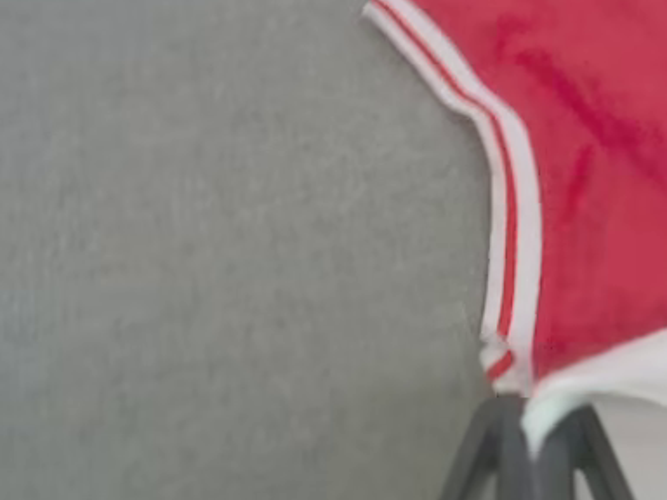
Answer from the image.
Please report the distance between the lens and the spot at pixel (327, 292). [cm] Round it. 26
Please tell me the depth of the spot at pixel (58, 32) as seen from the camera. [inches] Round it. 14
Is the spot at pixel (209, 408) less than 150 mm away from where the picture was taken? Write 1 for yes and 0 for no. 0
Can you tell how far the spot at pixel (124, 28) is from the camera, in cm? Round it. 34
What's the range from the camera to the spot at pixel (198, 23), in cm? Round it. 33
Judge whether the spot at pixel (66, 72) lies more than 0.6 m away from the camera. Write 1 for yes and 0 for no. 0
